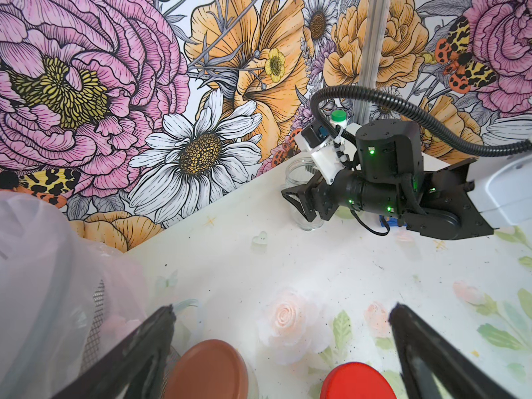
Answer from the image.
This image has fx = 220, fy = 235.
Question: how far do I still have to push forward to be even with the brown lid @ 209,374
(A) 1.9 cm
(B) 6.6 cm
(C) 3.5 cm
Answer: (B) 6.6 cm

Question: In order to align with the brown lid @ 209,374, should the arm translate left or right?
(A) right
(B) left
Answer: (B) left

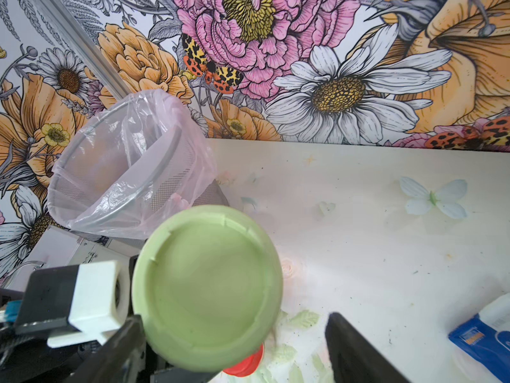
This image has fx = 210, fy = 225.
Question: how far do I still have to push forward to be even with the green lid @ 207,278
(A) 2.7 cm
(B) 4.8 cm
Answer: (A) 2.7 cm

Question: In order to align with the green lid @ 207,278, should the arm translate left or right?
(A) left
(B) right
Answer: (A) left

